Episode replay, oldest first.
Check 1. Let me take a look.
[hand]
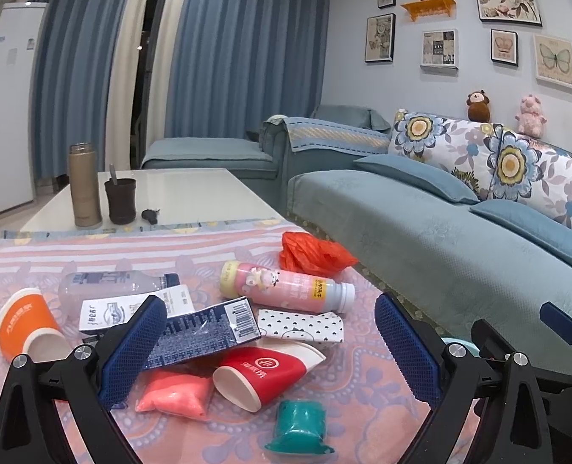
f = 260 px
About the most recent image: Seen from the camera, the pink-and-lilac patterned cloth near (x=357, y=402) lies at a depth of 21 centimetres.
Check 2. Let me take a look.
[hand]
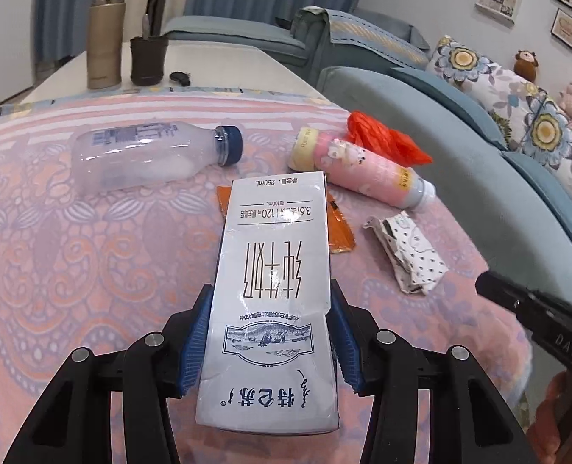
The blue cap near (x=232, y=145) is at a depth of 23 centimetres.
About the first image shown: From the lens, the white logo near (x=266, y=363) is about 20 centimetres away.
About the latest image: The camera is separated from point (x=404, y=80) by 100 centimetres.
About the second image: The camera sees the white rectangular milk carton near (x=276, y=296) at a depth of 11 centimetres.
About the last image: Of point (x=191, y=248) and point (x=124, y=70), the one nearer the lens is point (x=191, y=248).
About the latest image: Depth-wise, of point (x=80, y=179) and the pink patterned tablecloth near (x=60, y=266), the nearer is the pink patterned tablecloth near (x=60, y=266).
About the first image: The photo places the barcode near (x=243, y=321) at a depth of 20 centimetres.
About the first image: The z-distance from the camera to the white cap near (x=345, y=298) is 31 centimetres.
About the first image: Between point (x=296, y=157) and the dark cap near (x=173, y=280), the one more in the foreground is the dark cap near (x=173, y=280).
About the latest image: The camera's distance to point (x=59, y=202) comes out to 16 centimetres.
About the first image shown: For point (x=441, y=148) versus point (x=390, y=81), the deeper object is point (x=390, y=81).
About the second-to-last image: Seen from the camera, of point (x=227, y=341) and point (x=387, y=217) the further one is point (x=387, y=217).
